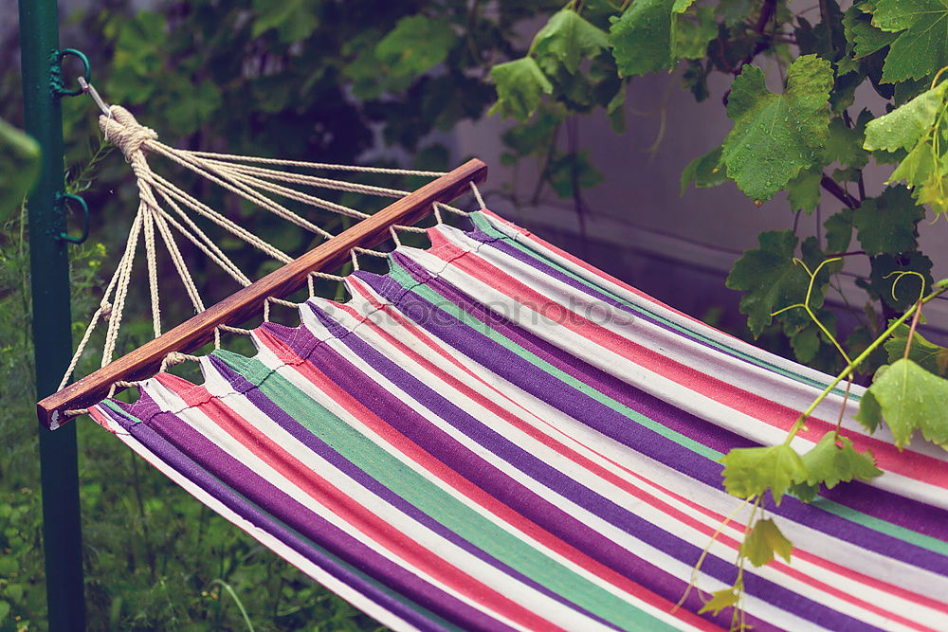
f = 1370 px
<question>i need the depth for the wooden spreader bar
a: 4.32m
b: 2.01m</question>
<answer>b: 2.01m</answer>
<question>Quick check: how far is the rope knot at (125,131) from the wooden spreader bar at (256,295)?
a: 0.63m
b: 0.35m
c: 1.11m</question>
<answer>b: 0.35m</answer>
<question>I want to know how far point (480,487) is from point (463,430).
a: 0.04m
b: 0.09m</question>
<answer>b: 0.09m</answer>
